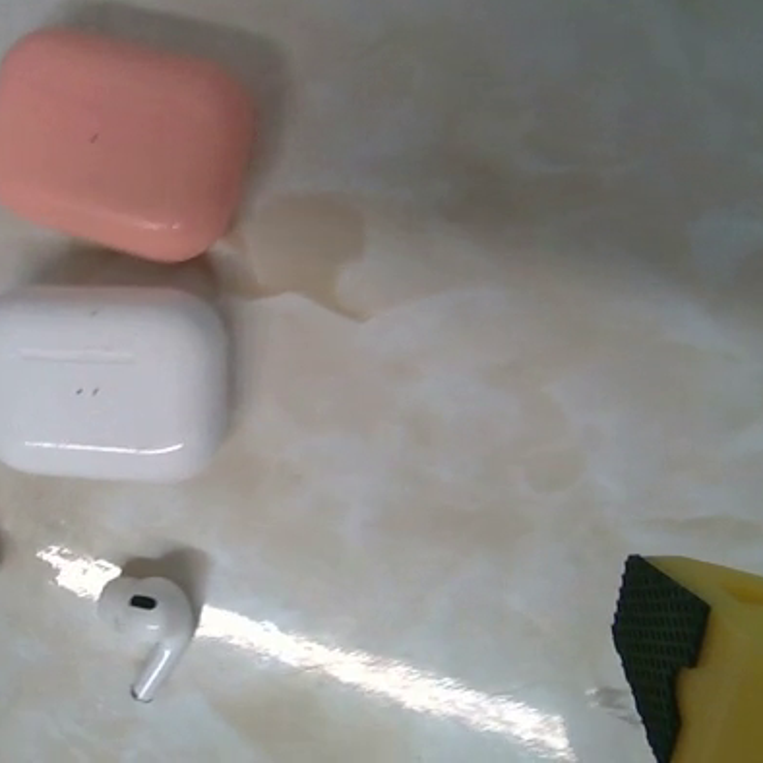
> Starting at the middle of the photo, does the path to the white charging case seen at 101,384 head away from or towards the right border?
Away from.
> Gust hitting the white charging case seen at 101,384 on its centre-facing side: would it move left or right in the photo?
Left.
